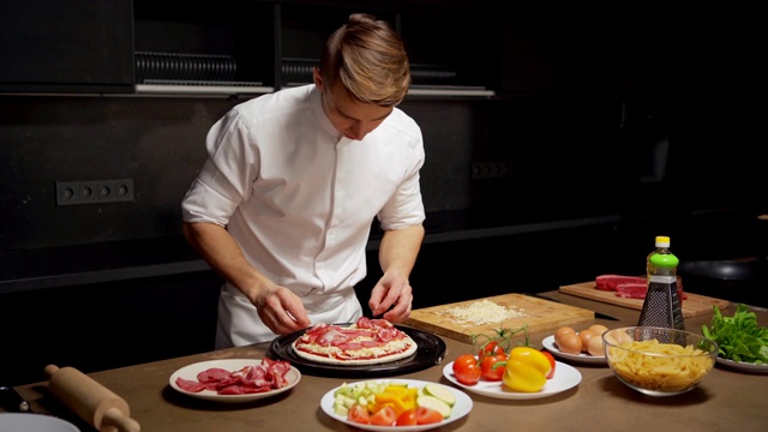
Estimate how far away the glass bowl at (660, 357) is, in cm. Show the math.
Edge pixels: (602, 343), (717, 354)
True span ≈ 20.6 cm
Span in the image = sqrt((717 - 602)^2 + (354 - 343)^2) = 116 px
Focal length ≈ 890 px
Depth = focal length * true span / span in the image = 890 * 20.6 / 116 = 158.1 cm
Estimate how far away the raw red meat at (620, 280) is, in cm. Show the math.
Edge pixels: (595, 282), (646, 282)
True span ≈ 14.3 cm
Span in the image = 646 - 595 = 51 px
Depth = focal length * true span / span in the image = 890 * 14.3 / 51 = 249.5 cm
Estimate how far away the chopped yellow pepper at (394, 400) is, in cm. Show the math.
Edge pixels: (371, 402), (416, 405)
True span ≈ 7.4 cm
Span in the image = sqrt((416 - 371)^2 + (405 - 402)^2) = 45 px
Depth = focal length * true span / span in the image = 890 * 7.4 / 45 = 146.4 cm
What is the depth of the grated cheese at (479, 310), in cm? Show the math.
Edge pixels: (450, 318), (521, 310)
True span ≈ 17.3 cm
Span in the image = sqrt((521 - 450)^2 + (318 - 310)^2) = 71 px
Depth = focal length * true span / span in the image = 890 * 17.3 / 71 = 216.9 cm
